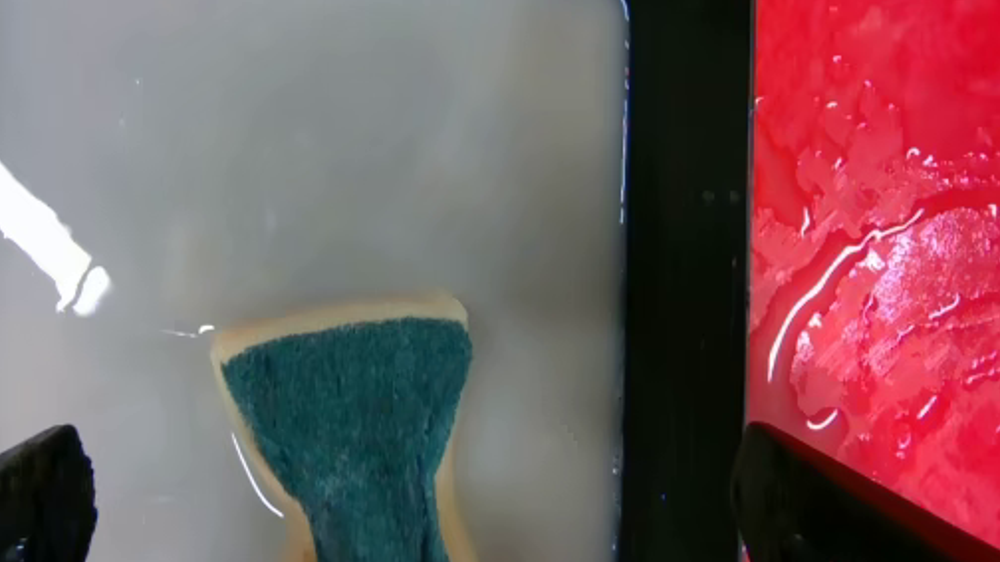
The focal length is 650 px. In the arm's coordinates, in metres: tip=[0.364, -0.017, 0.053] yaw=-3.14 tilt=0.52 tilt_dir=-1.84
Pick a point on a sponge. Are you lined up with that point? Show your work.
Sponge: pixel (344, 372)
Going straight down, the gripper lands at: (380, 403)
Error right in the image ≈ -0.008 m
Error up in the image ≈ 0.006 m
Image right, in the arm's axes = (cos(yaw), sin(yaw)) = (cos(-3.14), sin(-3.14)) = (-1.000, -0.002)
Image up, in the arm's axes = (-sin(yaw), cos(yaw)) = (0.002, -1.000)
Move = error right * image right + error up * image up = -0.008 * (-1.000, -0.002) + 0.006 * (0.002, -1.000) = (0.008, -0.006) m
New position = tip + move = (0.364, -0.017) + (0.008, -0.006) = (0.372, -0.023) m
Length of the move = sqrt(0.008^2 + (-0.006)^2) = 0.010 m
Lined up (within 0.02 m)? 0.010 < 0.02, so yes
